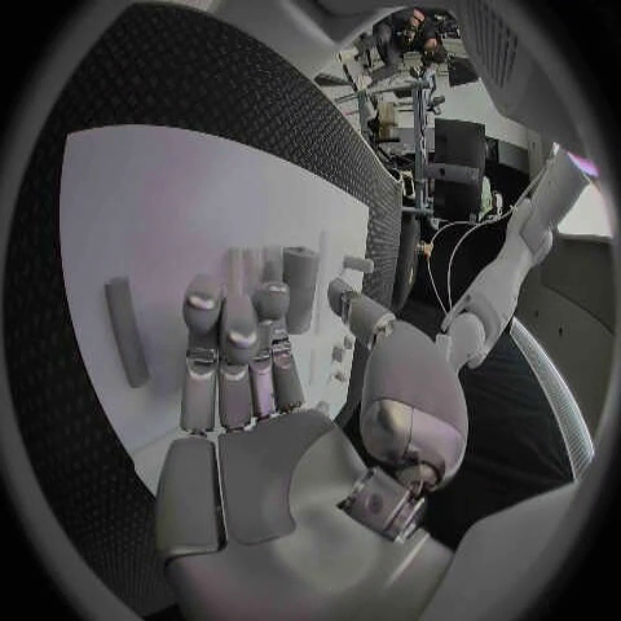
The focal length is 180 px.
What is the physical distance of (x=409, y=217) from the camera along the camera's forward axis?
3.755ft

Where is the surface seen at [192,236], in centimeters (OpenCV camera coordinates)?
(-7.5, -3.8, 9.5)

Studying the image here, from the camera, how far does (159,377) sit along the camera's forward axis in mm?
91

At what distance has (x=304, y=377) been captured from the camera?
232mm

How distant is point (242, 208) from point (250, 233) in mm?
17

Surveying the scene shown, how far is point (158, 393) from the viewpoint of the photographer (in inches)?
3.58

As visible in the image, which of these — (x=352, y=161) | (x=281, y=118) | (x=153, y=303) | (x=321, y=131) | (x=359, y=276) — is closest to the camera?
(x=153, y=303)

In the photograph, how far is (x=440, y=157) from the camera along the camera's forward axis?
69.2 centimetres

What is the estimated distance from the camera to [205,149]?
0.085 metres

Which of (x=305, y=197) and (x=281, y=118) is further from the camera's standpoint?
(x=305, y=197)

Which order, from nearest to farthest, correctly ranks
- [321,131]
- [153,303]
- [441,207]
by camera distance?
[153,303] → [321,131] → [441,207]

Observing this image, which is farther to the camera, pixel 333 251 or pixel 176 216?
pixel 333 251

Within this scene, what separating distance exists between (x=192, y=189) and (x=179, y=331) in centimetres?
7.6

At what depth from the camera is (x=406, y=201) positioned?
42.43 inches

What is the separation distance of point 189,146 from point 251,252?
3.13 inches

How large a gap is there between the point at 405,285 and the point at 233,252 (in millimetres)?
1445

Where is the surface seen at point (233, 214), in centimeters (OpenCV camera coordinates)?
(-5.4, -5.6, 11.4)

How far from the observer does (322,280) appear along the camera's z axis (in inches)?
8.54

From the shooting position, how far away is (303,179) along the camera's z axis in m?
0.161

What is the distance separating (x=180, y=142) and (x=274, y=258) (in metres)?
0.107

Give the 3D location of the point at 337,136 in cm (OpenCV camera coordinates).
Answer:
(4.0, -18.7, 19.0)

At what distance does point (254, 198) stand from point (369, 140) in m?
1.141

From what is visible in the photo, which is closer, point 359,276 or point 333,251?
point 333,251
